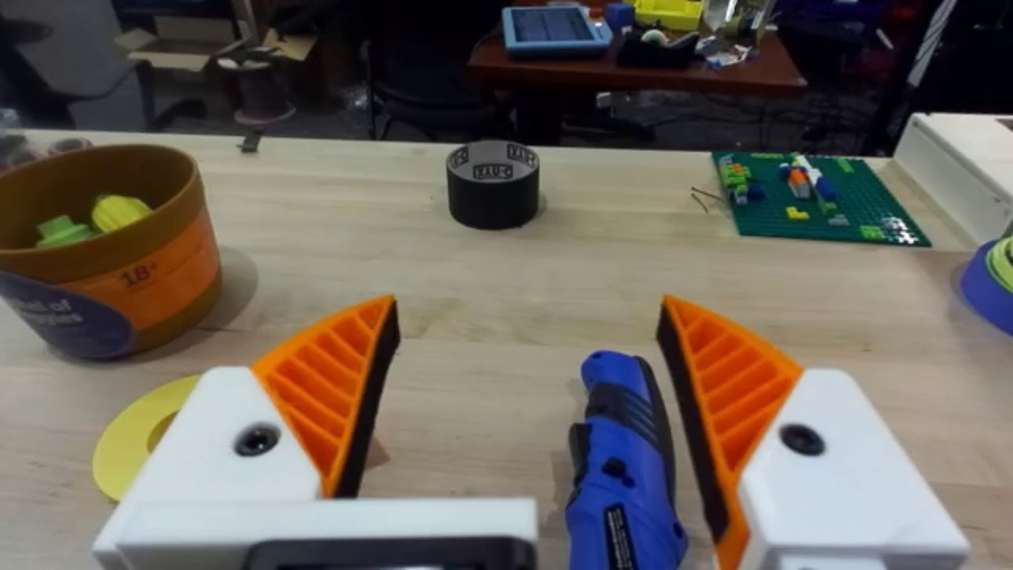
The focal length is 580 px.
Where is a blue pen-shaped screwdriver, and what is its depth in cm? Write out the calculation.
Position in the image: (624, 459)
Edges: (572, 459), (673, 459)
Size in the image = 673 - 572 = 101 px
Physical size: about 5.1 cm
Distance from the camera = focal length * physical size / size in the image = 580 * 5.1 / 101 = 29.3 cm
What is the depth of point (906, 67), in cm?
216.3
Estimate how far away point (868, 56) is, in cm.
334.0
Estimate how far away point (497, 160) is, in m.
0.537
